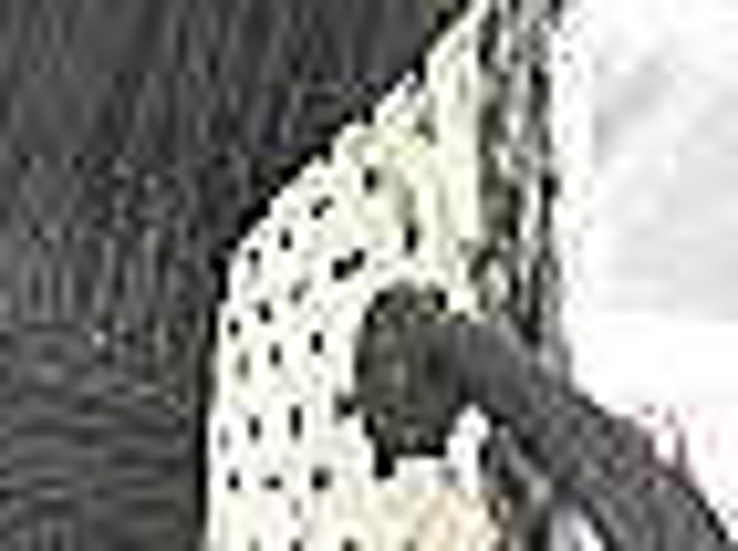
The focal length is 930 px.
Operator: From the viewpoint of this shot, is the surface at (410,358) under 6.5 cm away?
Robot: No.
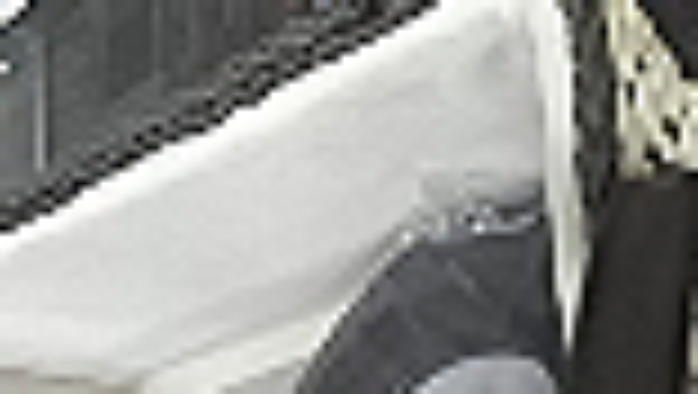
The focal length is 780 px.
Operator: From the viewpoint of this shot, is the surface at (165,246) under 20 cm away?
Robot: No.
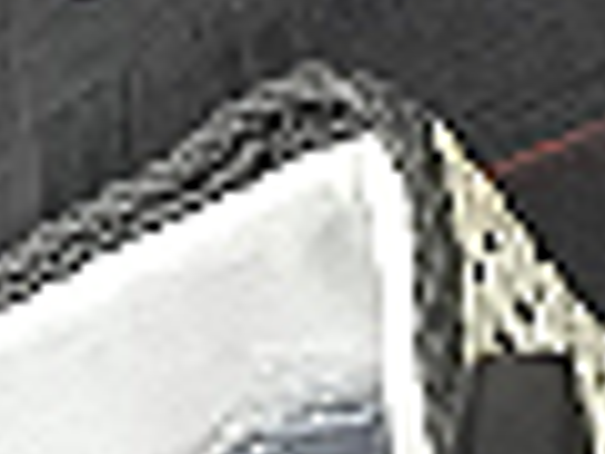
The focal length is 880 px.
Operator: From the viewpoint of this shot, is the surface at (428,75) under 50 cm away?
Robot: No.
